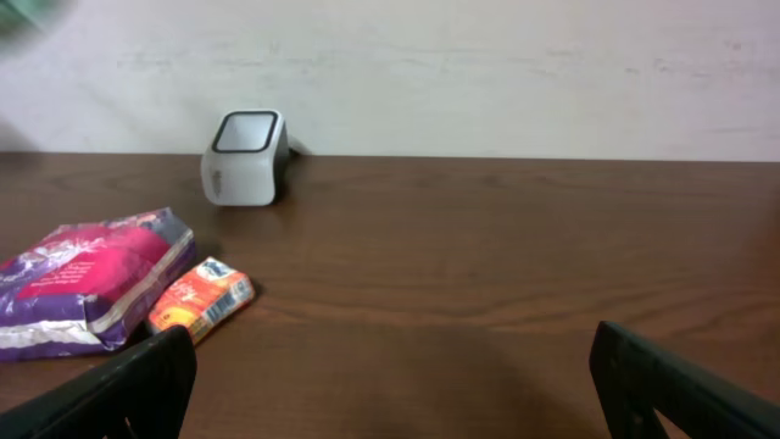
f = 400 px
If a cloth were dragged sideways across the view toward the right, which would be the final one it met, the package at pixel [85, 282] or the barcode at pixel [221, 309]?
The barcode.
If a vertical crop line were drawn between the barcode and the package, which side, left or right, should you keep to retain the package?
Left.
